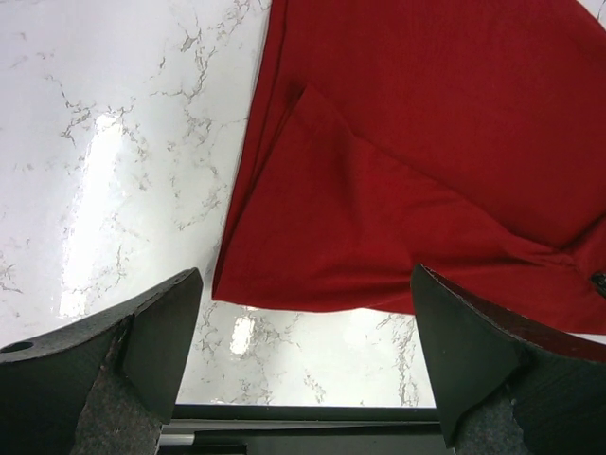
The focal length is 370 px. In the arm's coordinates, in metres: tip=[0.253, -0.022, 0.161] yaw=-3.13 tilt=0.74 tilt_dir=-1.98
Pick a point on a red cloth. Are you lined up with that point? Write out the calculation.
Red cloth: at (428, 132)
Going straight down, the gripper lands at: (238, 214)
Error right in the picture ≈ 0.173 m
Error up in the picture ≈ 0.063 m
Picture right, in the arm's axes = (cos(yaw), sin(yaw)) = (cos(-3.13), sin(-3.13)) = (-1.000, -0.012)
Picture up, in the arm's axes = (-sin(yaw), cos(yaw)) = (0.012, -1.000)
Move = error right * picture right + error up * picture up = 0.173 * (-1.000, -0.012) + 0.063 * (0.012, -1.000) = (-0.172, -0.065) m
Target = tip + move = (0.253, -0.022) + (-0.172, -0.065) = (0.081, -0.087) m
Length of the move = sqrt((-0.172)^2 + (-0.065)^2) = 0.184 m
Lined up (within 0.02 m)? 0.184 >= 0.02, so no
